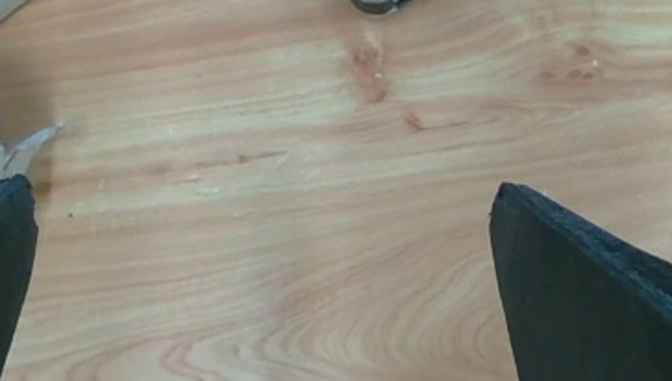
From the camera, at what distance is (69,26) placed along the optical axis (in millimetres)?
369

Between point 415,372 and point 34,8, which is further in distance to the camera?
point 34,8

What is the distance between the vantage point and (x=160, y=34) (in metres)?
0.36

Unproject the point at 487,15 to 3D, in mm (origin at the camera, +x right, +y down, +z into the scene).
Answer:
(67, -78, 355)

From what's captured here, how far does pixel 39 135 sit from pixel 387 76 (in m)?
0.15

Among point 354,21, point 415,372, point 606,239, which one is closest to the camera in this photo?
point 606,239

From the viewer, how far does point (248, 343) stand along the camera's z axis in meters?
0.34

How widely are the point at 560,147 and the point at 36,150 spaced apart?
0.23m

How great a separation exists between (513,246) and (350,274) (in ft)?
0.67

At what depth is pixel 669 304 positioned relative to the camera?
9.5 centimetres

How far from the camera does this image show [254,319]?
34.3 centimetres

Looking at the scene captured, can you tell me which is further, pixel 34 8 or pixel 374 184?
pixel 34 8

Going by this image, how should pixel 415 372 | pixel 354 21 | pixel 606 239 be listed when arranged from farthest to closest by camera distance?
pixel 354 21
pixel 415 372
pixel 606 239

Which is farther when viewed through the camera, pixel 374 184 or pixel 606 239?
pixel 374 184

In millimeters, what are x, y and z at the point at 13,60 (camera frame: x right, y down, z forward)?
(-155, -62, 369)

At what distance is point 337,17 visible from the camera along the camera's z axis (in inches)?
14.16

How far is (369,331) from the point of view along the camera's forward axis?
0.34m

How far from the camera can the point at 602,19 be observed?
35.0cm

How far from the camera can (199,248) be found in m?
0.35

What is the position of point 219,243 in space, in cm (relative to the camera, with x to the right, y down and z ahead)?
(-5.1, 2.2, 34.9)

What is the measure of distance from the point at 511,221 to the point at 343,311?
0.20 meters

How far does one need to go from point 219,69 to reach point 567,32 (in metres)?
0.15

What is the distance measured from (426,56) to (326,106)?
0.162 ft
